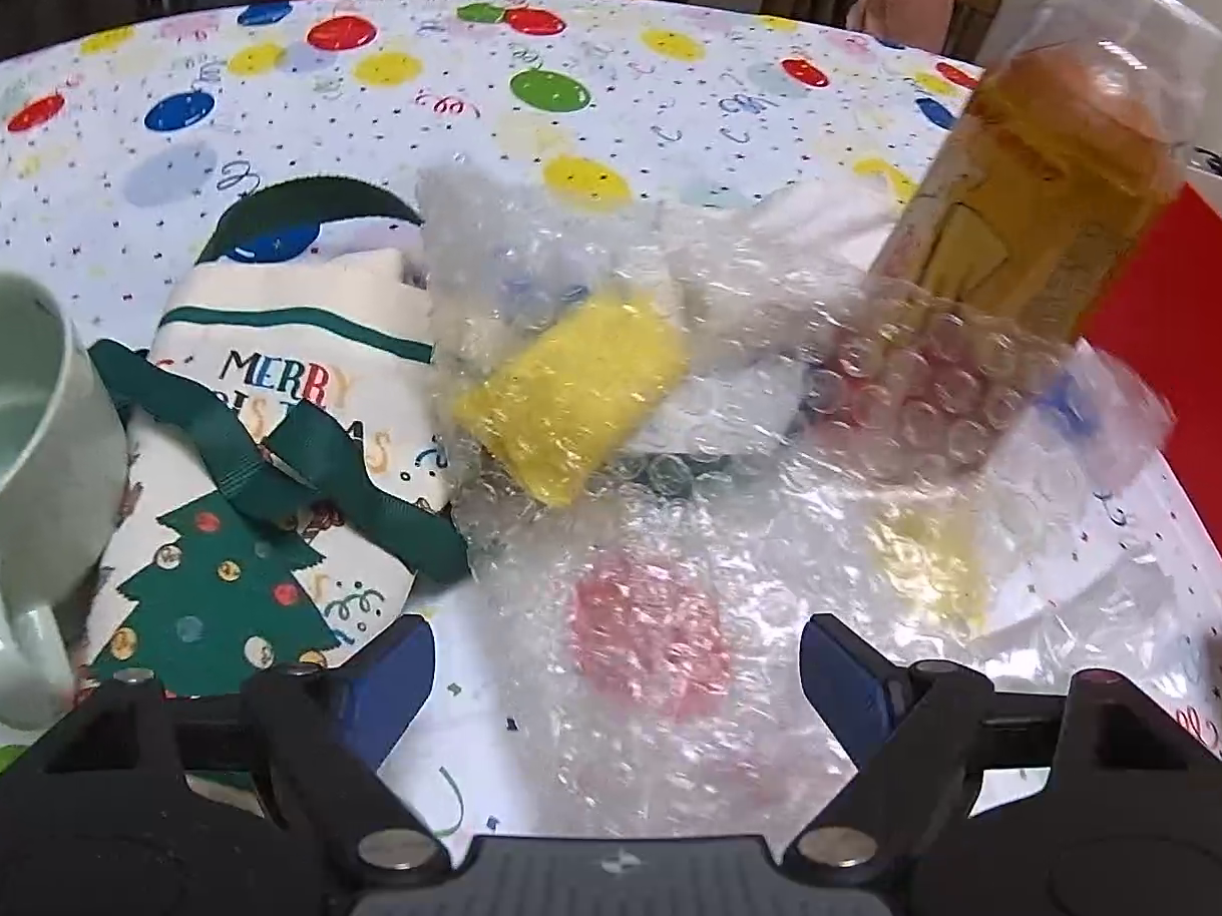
Query: Would a ruler show the yellow sponge as wider than 2cm? Yes or no?
Result: Yes
Query: How much is the distance from the crinkled bubble wrap located at (726, 582) to the balloon-print tablecloth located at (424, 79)? No need to be exact.
Result: 30cm
Query: Ranking the hard plastic drink bottle and the crinkled bubble wrap by distance from the camera, which comes out farther?
Result: The crinkled bubble wrap
Query: Say the depth of the balloon-print tablecloth. No need to be exact.
Result: 35cm
Query: Give me the range from the camera to the yellow sponge. No need to be exact.
Result: 21cm
Query: Between the yellow sponge located at (571, 391) and the hard plastic drink bottle located at (1027, 231), what's the distance? No need to be exact.
Result: 13cm
